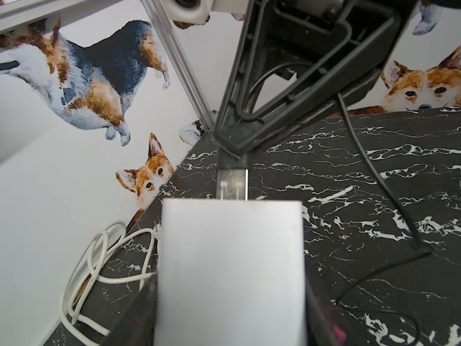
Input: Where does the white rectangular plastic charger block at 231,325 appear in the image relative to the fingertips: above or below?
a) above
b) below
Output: b
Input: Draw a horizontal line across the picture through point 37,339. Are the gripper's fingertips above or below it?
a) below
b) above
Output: b
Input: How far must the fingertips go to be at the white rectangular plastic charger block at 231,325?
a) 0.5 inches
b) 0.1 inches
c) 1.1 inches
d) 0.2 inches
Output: c
